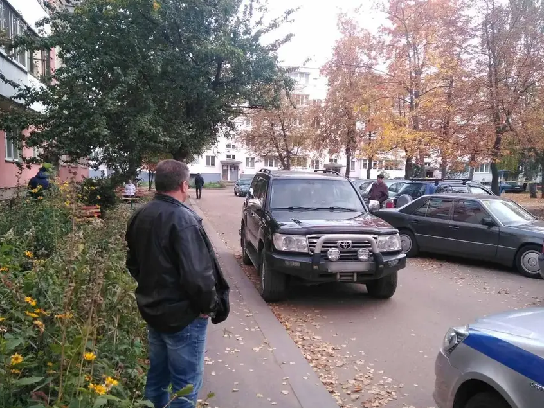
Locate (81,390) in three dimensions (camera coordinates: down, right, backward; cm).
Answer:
(99, -100, -258)

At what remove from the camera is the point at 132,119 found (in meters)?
12.2

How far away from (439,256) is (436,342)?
6.40 m

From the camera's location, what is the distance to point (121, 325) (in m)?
4.28

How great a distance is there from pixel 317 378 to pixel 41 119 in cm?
1042

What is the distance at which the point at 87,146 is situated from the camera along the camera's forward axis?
1262 cm

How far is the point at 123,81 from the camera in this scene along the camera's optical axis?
12498 millimetres

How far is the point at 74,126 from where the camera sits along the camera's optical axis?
1238 cm

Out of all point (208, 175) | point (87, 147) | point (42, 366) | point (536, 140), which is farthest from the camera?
point (208, 175)

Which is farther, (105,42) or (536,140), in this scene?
(536,140)

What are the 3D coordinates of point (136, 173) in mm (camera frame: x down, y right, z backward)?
(-879, -3878, -14217)

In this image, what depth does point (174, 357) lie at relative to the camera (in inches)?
119

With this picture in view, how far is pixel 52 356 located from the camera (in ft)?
10.3

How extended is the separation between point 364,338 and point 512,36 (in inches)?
639

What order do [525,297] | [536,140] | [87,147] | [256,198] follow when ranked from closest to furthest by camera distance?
1. [525,297]
2. [256,198]
3. [87,147]
4. [536,140]

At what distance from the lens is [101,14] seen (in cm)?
1325

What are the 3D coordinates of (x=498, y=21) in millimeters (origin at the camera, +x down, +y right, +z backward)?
(-6827, 8485, -18131)

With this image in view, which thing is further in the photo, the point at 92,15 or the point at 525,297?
the point at 92,15

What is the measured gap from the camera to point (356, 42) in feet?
83.2

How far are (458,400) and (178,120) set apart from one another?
12181 mm

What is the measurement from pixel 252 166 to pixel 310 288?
6937 cm

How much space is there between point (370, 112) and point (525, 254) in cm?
1677

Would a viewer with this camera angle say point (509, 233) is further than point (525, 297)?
Yes
